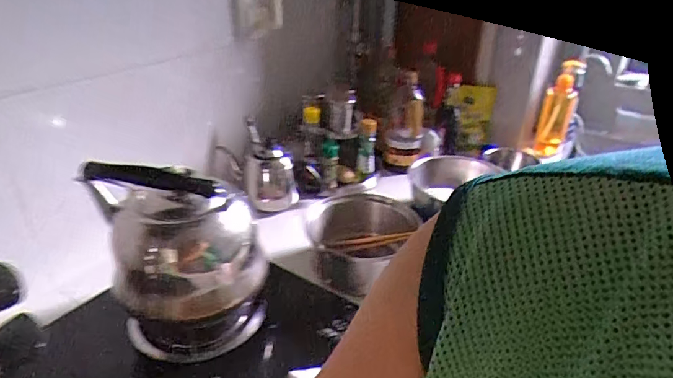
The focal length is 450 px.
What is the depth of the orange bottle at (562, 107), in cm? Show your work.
Endpoints: (573, 59), (544, 157)
Physical size ≈ 31.6 cm
Size in the image = √((573 − 544)² + (157 − 59)²) = 102 px
Distance = focal length × physical size / size in the image = 450 × 31.6 / 102 = 139.4 cm
